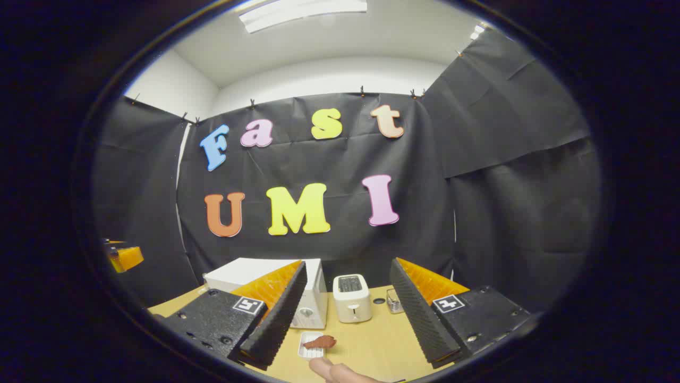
microwave oven pixel: (314, 298)
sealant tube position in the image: not found
white toaster in frame: yes
